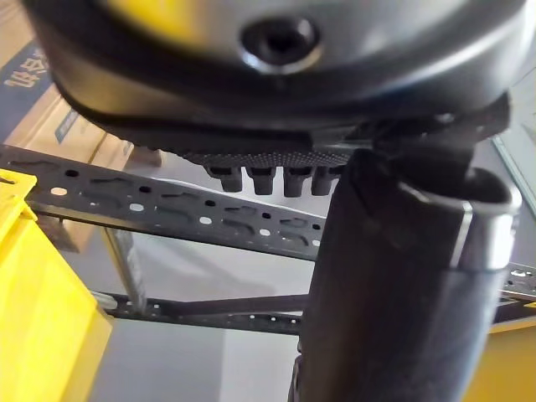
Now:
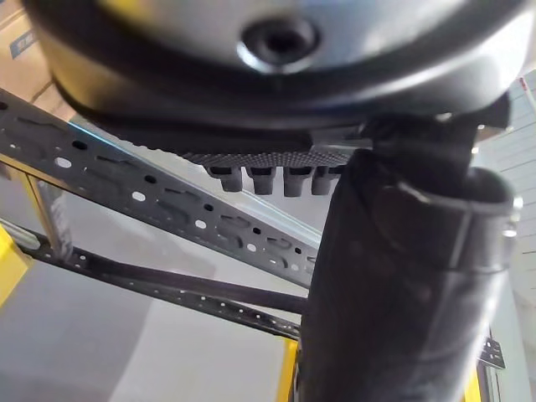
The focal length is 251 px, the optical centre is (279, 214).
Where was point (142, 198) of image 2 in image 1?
[209, 221]
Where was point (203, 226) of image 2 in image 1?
[268, 233]
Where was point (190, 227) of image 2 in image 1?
[257, 237]
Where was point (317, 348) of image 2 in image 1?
on the gripper
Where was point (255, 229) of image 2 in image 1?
[314, 226]
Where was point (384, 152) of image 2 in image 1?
on the gripper
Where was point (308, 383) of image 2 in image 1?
on the gripper
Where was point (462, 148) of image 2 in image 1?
on the gripper
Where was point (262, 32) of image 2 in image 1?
on the gripper
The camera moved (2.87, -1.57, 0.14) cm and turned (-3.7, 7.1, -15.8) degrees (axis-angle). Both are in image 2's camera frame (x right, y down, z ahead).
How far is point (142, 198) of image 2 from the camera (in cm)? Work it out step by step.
In image 1: (209, 221)
Lens distortion: small
With the camera's turn undone = (209, 221) rotated by (3.7, -7.1, 15.8) degrees = (177, 180)
Shift in x = 177 - 142 = 35 px
Pixels from centre = 177 - 279 = -102 px
Depth = (focal length * move right - pixels from centre * move ahead) / shift = (251 * 2.87 - (-102) * 0.14) / 35 = (720.37 - (-14.28)) / 35 = 734.65 / 35 = 21.0 cm
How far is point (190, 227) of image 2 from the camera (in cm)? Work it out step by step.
In image 1: (257, 237)
Lens distortion: small
With the camera's turn undone = (257, 237) rotated by (3.7, -7.1, 15.8) degrees = (222, 210)
Shift in x = 222 - 190 = 32 px
Pixels from centre = 222 - 279 = -57 px
Depth = (focal length * move right - pixels from centre * move ahead) / shift = (251 * 2.87 - (-57) * 0.14) / 32 = (720.37 - (-7.98)) / 32 = 728.35 / 32 = 22.8 cm
